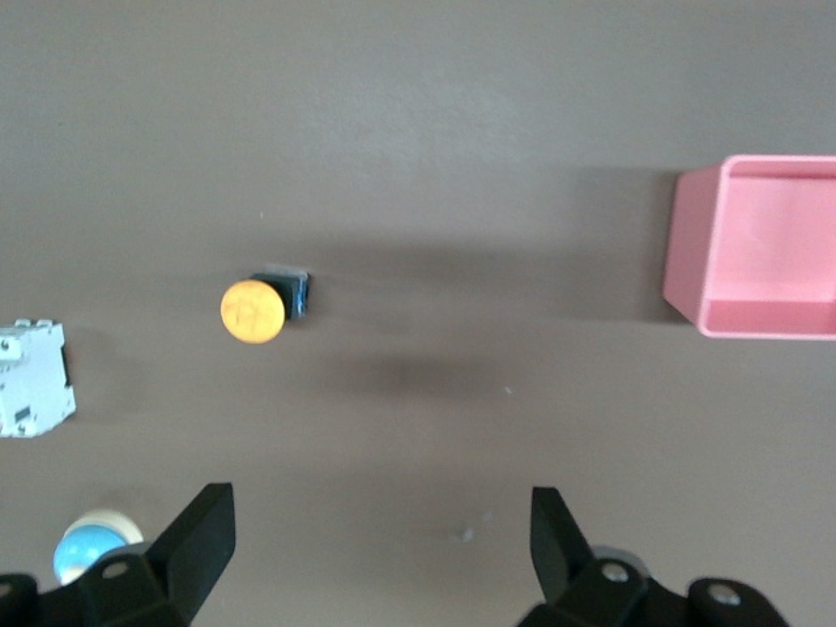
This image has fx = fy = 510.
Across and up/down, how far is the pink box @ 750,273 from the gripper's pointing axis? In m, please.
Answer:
0.256 meters to the right and 0.066 meters up
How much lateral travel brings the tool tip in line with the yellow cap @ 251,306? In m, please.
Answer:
0.089 meters to the left
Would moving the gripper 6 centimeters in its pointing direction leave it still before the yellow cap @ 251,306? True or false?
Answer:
True
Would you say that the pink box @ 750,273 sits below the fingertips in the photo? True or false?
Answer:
False
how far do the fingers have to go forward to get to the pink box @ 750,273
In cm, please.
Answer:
21.3 centimeters
